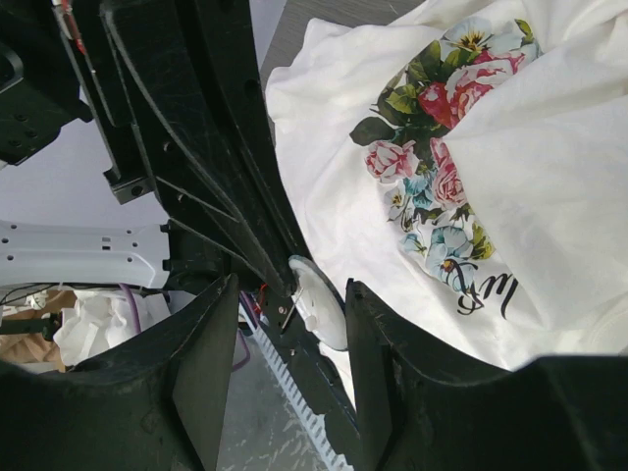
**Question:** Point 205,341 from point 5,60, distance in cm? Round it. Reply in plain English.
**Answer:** Around 23 cm, point to point.

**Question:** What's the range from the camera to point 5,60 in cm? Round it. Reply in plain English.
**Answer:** It's about 22 cm away.

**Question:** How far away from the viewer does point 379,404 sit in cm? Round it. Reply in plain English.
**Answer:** I'd say 8 cm.

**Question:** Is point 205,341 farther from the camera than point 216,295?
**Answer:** No.

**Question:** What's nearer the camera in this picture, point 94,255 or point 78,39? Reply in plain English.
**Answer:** Point 78,39, by the look of it.

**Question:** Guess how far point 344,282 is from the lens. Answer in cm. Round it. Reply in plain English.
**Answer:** Close to 46 cm.

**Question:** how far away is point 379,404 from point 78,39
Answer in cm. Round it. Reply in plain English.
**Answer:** About 15 cm apart.

